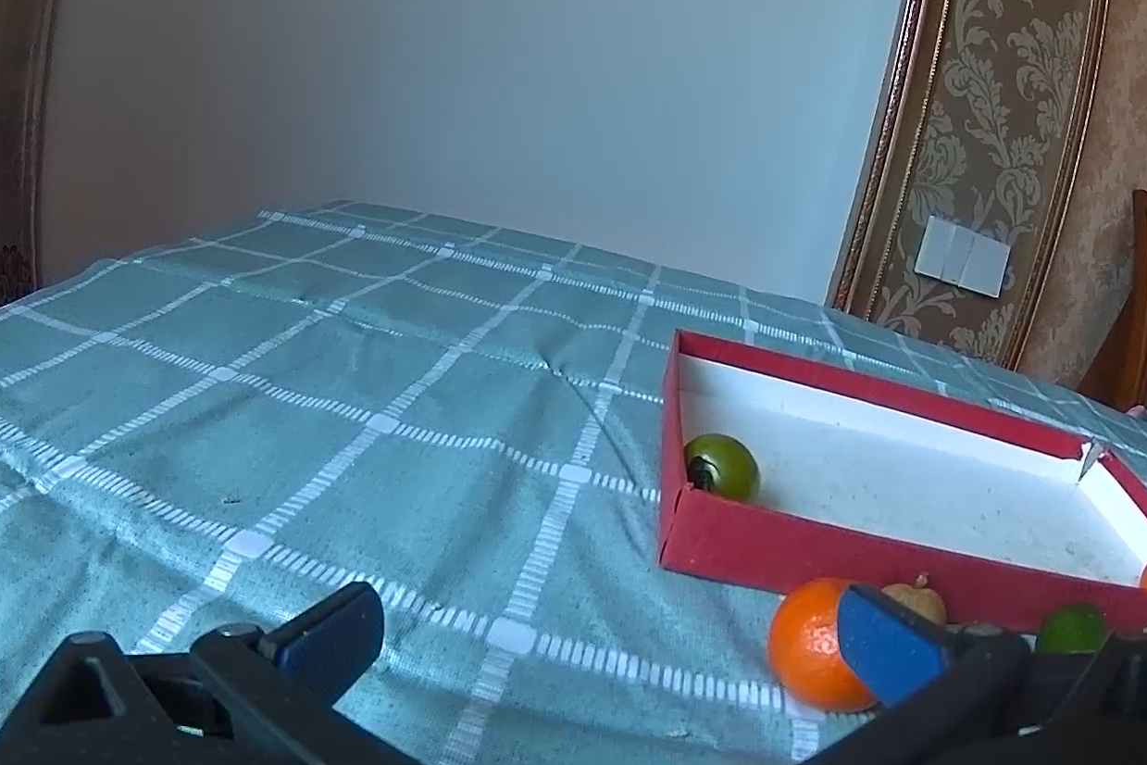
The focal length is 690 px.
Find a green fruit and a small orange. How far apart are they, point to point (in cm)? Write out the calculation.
Green fruit: at (722, 467), depth ≈ 26.2 cm
Small orange: at (804, 655), depth ≈ 18.1 cm
Gap in the image plane ≈ 5.0 cm
Depth gap = 26.2 - 18.1 = 8.1 cm
Distance = sqrt(gap in the image plane^2 + depth gap^2) = sqrt(5.0^2 + 8.1^2) = 9.5 cm
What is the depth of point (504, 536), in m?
0.24
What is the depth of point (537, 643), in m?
0.19
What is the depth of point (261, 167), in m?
0.83
